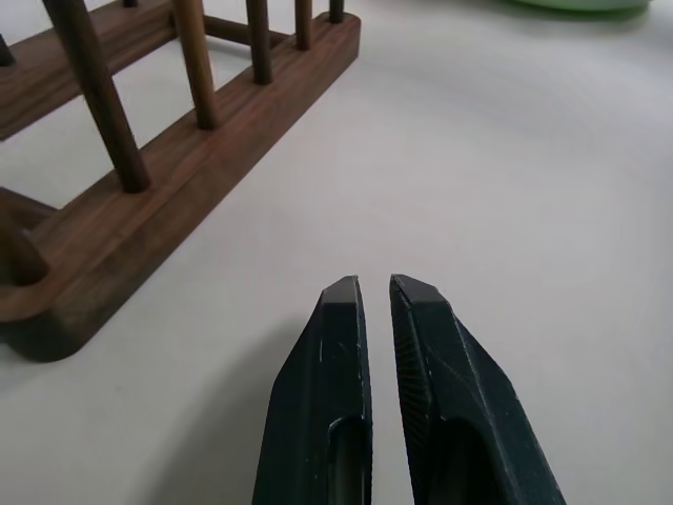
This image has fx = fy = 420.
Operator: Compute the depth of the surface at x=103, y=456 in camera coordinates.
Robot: Approximately 97 millimeters.
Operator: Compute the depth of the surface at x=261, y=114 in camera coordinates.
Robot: Approximately 160 millimeters.
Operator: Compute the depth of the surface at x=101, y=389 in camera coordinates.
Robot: Approximately 107 millimeters.
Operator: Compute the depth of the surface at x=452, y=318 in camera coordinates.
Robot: Approximately 75 millimeters.
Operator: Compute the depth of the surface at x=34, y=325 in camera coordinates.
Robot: Approximately 98 millimeters.
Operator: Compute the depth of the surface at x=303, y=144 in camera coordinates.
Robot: Approximately 187 millimeters.
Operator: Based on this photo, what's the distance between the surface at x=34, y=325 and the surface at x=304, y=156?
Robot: roughly 119 millimeters
